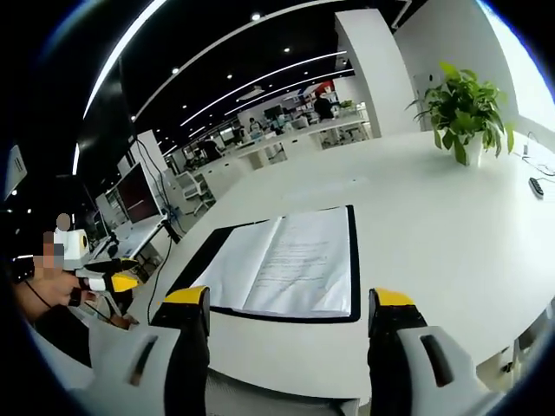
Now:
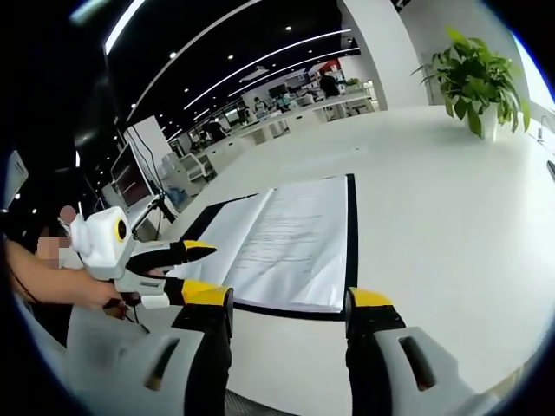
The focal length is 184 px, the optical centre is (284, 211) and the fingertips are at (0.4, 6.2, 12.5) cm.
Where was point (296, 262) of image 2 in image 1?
[311, 280]
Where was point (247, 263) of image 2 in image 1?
[268, 283]
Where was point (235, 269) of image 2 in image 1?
[257, 287]
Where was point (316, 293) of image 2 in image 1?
[331, 303]
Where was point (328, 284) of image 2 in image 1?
[339, 296]
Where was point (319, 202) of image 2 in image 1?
[325, 230]
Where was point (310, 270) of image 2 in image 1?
[323, 286]
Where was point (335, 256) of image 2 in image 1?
[342, 275]
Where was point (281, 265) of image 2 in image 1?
[298, 283]
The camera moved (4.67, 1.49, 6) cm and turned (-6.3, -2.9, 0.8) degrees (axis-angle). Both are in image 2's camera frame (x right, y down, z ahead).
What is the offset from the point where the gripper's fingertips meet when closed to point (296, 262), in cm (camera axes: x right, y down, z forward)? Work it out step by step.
Same point in image 1: (311, 280)
Lens distortion: too large to triangulate
Estimated depth ≈ 24.3 cm
Right of the camera = (x - centre x) × depth / focal length = (296 - 284) × 24.3 / 184 = 1.6 cm
Down from the camera = (y - centre y) × depth / focal length = (262 - 211) × 24.3 / 184 = 6.7 cm
From the fingertips = (right, down, depth) - fingertips = (1.6, 6.7, 24.3) - (0.4, 6.2, 12.5) = (1.2, 0.5, 11.8) cm
Is that point where the fingertips would close? no
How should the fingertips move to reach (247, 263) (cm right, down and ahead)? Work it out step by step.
Same point in image 1: (268, 283)
Lens distortion: small
With the camera's turn undone = (268, 283) rotated by (6.3, 2.9, -0.8) degrees = (279, 261)
Parallax in x = 279 - 247 = 32 px
Pixels from centre = 279 - 284 = -5 px
Depth = (focal length × move right - pixels from centre × move ahead) / parallax = (184 × 4.67 - (-5) × 6) / 32 = (859.28 - (-30)) / 32 = 889.28 / 32 = 27.8 cm
Right of the camera ≈ -5.9 cm
Down from the camera ≈ 8.2 cm
From the fingertips = (right, down, depth) - fingertips = (-5.9, 8.2, 27.8) - (0.4, 6.2, 12.5) = (-6.3, 2.0, 15.3) cm
Is that point where the fingertips would close? no
